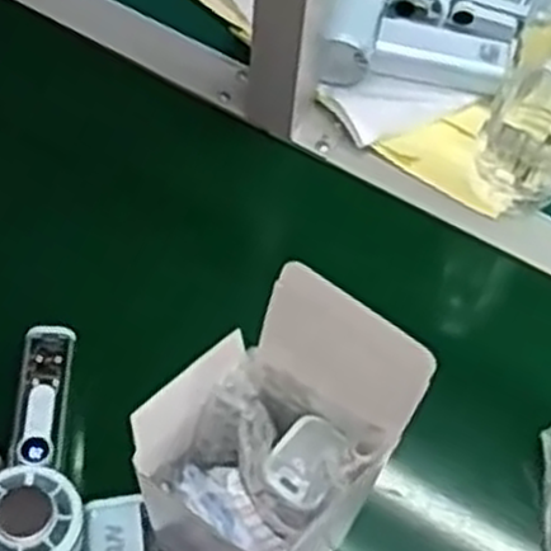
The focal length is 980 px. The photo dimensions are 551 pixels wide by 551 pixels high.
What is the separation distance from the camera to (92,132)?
847mm

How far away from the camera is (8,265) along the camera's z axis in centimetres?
89.3

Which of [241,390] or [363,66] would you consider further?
[363,66]

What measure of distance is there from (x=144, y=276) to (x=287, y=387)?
0.506 m

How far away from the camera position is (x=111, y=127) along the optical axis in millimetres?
849

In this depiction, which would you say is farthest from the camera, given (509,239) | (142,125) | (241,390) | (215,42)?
(142,125)

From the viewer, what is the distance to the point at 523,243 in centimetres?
66.9

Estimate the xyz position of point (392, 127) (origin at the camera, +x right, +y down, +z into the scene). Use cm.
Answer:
(8.4, -10.6, 69.9)

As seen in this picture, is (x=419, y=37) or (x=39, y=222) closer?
(x=419, y=37)

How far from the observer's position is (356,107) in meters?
0.701

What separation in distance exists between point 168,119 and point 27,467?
41.5 cm

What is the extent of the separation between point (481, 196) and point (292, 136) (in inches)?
5.48

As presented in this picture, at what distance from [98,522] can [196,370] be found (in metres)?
0.170

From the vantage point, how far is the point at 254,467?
429mm

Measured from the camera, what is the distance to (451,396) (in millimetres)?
847

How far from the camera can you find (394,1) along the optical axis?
2.353ft

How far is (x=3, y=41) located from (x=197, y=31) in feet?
0.530

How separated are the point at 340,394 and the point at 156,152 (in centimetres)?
50.5

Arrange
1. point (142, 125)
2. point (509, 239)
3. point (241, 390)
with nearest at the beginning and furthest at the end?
1. point (241, 390)
2. point (509, 239)
3. point (142, 125)

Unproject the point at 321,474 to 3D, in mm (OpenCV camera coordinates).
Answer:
(19, 83, 417)

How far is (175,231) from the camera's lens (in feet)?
2.960

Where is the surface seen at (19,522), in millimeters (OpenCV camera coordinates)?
(-129, 124, 497)
